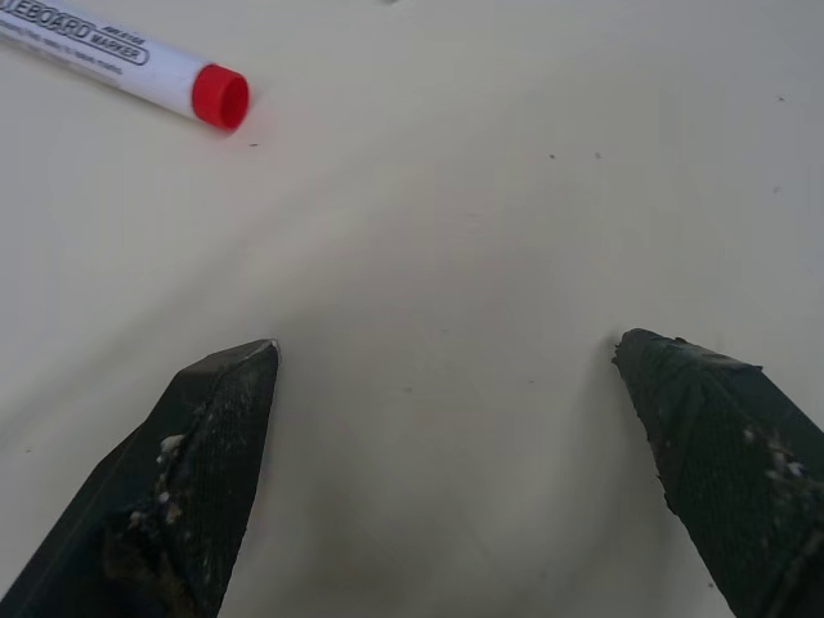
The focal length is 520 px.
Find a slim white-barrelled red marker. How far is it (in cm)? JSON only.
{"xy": [193, 86], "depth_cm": 11.9}
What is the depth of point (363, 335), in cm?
11.3
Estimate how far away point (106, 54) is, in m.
0.122
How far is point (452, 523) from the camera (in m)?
0.100
